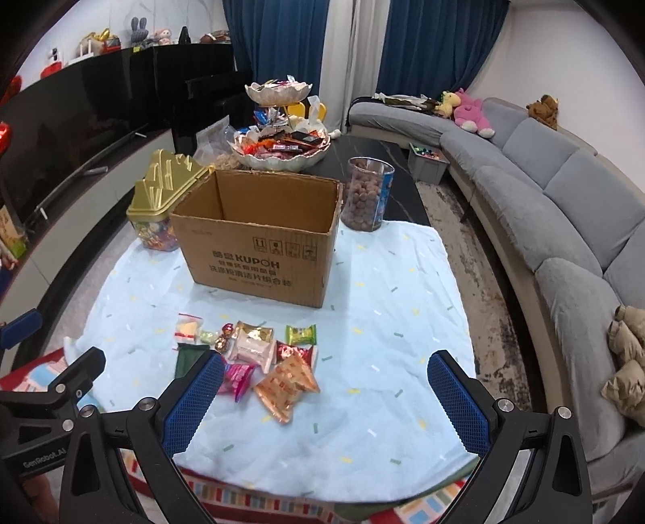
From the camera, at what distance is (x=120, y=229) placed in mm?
1127

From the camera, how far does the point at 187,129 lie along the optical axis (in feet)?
4.898

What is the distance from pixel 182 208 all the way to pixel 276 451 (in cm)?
36.2

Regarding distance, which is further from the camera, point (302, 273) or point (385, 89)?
point (385, 89)

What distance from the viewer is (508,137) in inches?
55.60

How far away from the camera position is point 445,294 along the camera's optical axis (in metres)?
0.430

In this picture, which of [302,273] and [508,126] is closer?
[302,273]

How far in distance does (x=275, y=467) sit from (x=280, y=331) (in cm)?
19.7

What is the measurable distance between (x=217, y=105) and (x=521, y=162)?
2.425 m

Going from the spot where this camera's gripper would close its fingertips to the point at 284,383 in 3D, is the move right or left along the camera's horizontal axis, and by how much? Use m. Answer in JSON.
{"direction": "left", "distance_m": 0.051}

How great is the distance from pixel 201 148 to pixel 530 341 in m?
1.389

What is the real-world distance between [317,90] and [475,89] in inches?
69.76

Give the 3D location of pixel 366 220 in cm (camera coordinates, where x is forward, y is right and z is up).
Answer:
(51.8, 8.6, 12.2)

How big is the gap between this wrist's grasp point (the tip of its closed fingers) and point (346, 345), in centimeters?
23.6

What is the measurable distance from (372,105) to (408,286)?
6.302ft

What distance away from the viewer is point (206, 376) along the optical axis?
8.8 centimetres

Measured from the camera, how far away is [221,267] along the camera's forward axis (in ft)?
1.164

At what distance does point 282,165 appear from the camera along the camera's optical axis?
1.824 feet

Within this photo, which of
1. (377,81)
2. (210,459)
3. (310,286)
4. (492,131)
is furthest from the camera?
(377,81)

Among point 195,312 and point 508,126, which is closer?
point 195,312

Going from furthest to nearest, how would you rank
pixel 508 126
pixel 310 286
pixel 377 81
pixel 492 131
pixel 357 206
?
pixel 377 81
pixel 492 131
pixel 508 126
pixel 357 206
pixel 310 286

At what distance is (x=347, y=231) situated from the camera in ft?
1.740

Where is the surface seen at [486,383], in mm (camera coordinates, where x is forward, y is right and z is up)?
(703, 581, -385)

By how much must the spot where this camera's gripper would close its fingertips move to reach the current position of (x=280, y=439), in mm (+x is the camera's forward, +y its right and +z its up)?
(128, -57, -163)

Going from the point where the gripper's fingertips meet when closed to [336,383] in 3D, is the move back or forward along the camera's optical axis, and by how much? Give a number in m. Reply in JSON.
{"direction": "forward", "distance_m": 0.185}

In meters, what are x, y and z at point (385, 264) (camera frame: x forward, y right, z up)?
(0.472, 0.114, 0.025)

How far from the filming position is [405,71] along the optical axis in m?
1.825
